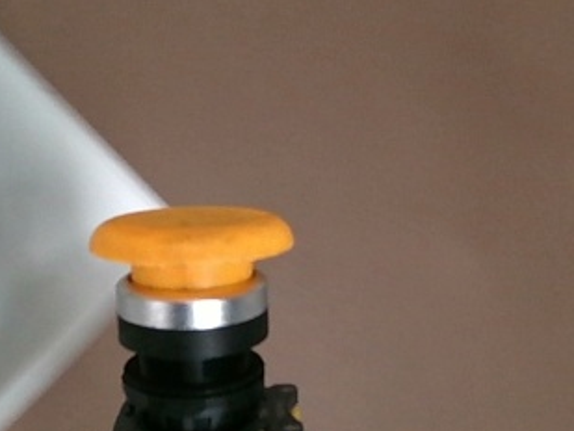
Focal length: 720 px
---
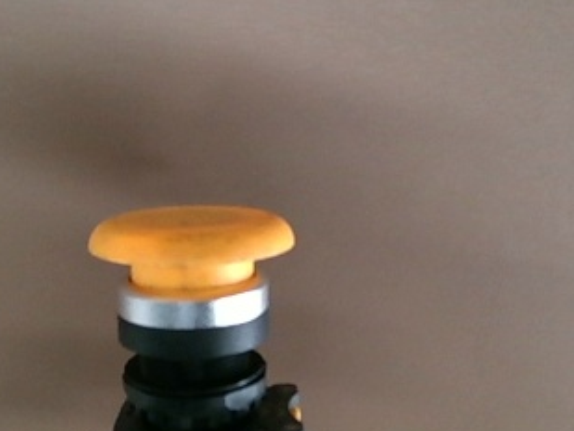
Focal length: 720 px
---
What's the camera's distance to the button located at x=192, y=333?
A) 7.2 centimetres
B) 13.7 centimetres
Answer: B)
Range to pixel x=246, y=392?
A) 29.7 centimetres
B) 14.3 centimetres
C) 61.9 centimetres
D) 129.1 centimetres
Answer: B)
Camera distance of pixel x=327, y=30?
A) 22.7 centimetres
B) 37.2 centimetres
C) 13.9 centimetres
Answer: A)
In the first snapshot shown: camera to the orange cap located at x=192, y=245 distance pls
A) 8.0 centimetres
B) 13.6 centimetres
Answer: B)
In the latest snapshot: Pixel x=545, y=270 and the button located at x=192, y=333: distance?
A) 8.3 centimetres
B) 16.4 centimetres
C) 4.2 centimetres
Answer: B)
